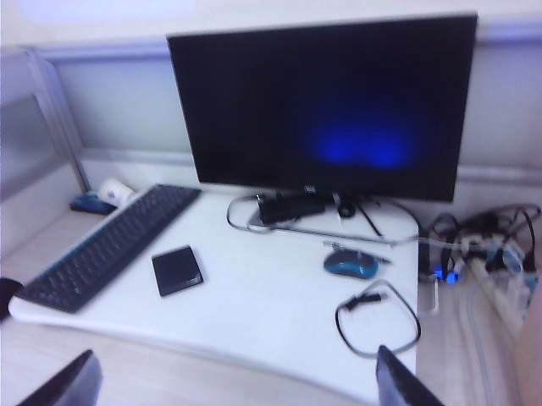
From the camera, how far is the spot at pixel [428, 222]? Answer in centimeters. Digits only. 83.0
Distance of the long black keyboard at [111, 245] from the lens? Answer in centimeters. Digits only. 81.4
Determine whether the spot at pixel [522, 194] or the spot at pixel [311, 386] is closer to the camera. spot at pixel [311, 386]
